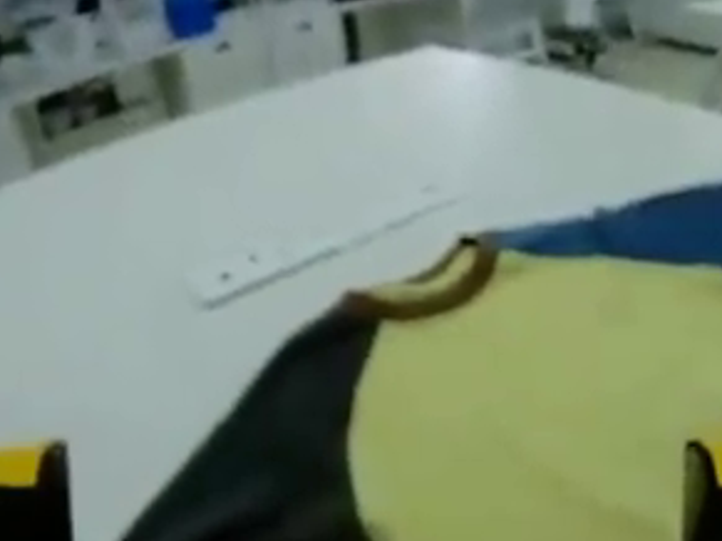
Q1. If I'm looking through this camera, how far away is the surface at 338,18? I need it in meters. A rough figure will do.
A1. about 2.31 m

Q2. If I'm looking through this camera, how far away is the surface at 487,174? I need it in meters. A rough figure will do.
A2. about 0.55 m

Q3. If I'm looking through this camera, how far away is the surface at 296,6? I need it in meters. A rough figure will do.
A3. about 2.32 m

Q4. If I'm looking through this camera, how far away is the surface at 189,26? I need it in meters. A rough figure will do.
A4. about 2.11 m

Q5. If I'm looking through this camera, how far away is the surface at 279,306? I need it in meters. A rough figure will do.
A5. about 0.41 m

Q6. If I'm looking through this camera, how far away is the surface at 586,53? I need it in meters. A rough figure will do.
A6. about 3.16 m

